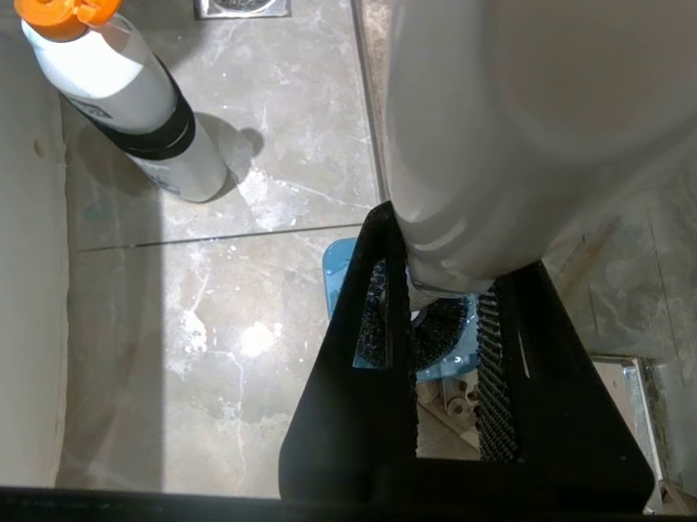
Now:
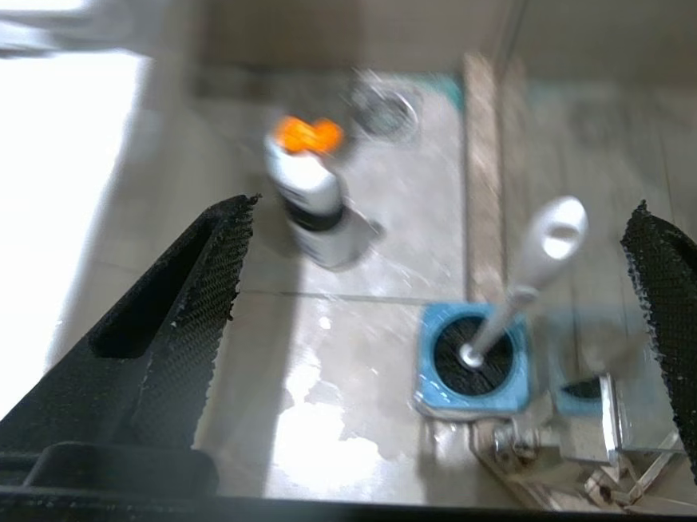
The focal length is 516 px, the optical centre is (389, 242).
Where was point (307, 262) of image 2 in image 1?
[166, 198]
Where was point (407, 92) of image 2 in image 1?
out of view
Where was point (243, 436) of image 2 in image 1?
[119, 440]
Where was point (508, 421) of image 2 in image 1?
[458, 372]
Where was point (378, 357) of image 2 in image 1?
[281, 306]
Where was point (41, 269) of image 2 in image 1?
out of view
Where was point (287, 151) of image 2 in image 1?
[43, 31]
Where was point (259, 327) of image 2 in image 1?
[114, 295]
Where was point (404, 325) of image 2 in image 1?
[309, 260]
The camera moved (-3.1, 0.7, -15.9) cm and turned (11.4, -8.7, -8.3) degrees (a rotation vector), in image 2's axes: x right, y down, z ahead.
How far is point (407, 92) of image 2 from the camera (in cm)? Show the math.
Same point in image 1: out of view, so can't triangulate
Depth ≈ 80.0 cm
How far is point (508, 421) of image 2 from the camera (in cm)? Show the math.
Same point in image 1: (458, 372)
Lens distortion: small
With the camera's turn undone = (458, 372) rotated by (-11.4, 8.7, 8.3) degrees = (519, 511)
Disparity in y = 511 - 421 = 90 px
Pixels from centre = 511 - 242 = 269 px
Depth = (focal length × move down - pixels from centre × move ahead) / disparity = (516 × 0.7 - 269 × (-15.9)) / 90 = (361.2 - (-4277.1)) / 90 = 4638.3 / 90 = 51.5 cm
